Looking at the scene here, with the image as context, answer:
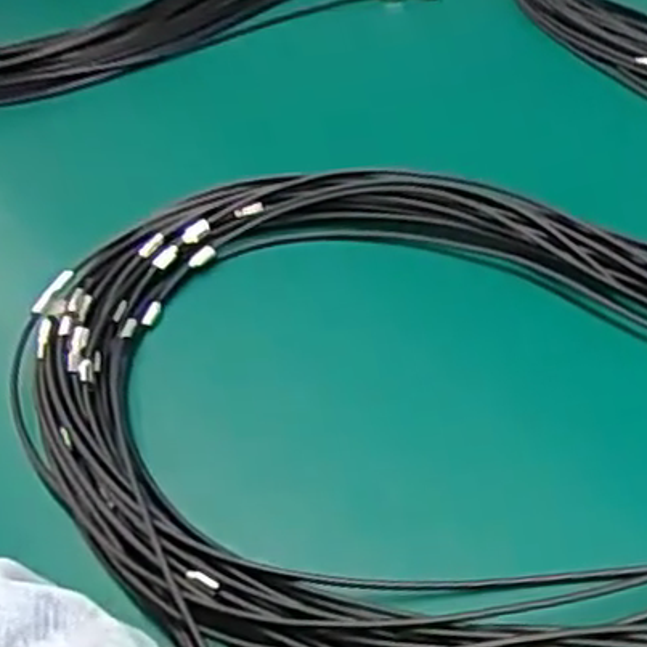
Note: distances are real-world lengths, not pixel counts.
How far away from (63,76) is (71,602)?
0.544 m

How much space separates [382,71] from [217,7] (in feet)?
0.473

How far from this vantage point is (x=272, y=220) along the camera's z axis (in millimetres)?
625

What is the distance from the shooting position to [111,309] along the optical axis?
588mm

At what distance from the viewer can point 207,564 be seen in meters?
0.438

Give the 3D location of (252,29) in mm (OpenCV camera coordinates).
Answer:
(-53, -235, 838)

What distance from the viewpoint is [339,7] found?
33.04 inches

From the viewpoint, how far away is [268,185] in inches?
24.57

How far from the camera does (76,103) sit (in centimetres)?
80.9

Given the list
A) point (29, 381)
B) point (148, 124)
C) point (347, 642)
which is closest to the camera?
point (347, 642)

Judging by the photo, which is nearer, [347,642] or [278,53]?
[347,642]

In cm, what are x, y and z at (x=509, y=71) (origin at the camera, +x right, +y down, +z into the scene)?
(15.0, -20.0, 79.3)

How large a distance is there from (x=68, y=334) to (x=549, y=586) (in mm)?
297

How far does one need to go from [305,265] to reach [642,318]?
204mm

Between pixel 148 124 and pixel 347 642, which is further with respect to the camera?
pixel 148 124

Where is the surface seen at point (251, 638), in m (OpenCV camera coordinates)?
(-0.028, 0.128, 0.408)

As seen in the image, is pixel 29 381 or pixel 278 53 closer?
pixel 29 381

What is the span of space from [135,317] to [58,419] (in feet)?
0.289

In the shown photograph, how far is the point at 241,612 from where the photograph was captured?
0.415m

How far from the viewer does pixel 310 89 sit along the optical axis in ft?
2.753

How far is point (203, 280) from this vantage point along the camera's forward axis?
606mm

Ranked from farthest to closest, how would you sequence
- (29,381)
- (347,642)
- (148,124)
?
(148,124) > (29,381) > (347,642)

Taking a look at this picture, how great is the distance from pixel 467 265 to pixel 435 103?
28.8 cm
